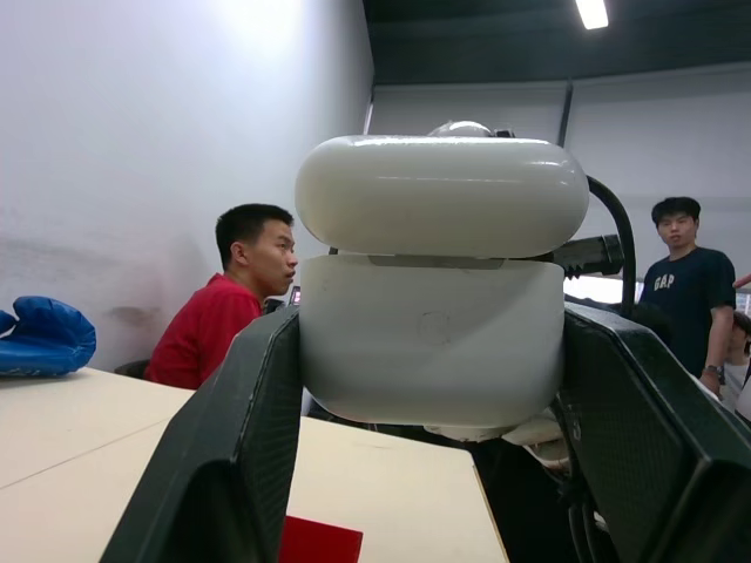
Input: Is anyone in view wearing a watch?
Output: Yes, the standing person
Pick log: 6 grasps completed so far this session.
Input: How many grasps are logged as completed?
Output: 6 grasps
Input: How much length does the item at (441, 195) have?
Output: 2.0 inches
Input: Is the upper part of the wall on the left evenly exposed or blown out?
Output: Blown out near the top
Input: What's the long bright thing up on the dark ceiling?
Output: A ceiling light
